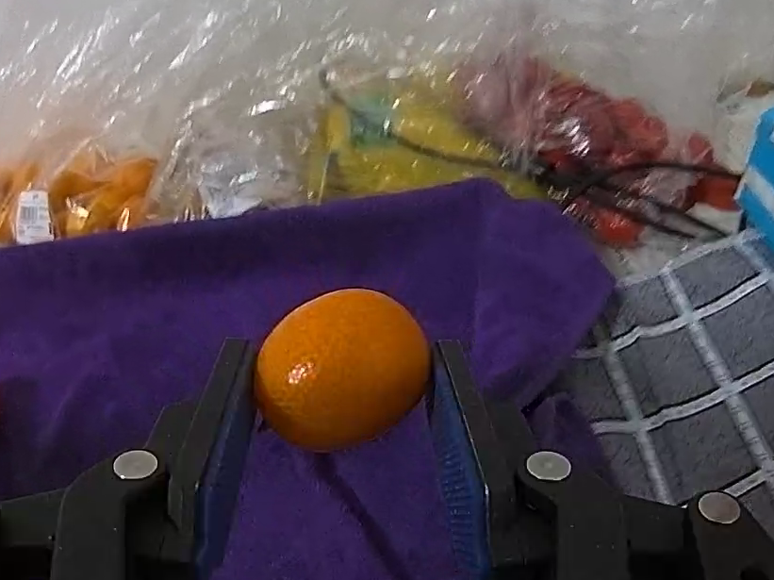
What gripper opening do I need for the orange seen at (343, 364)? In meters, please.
~0.035 m

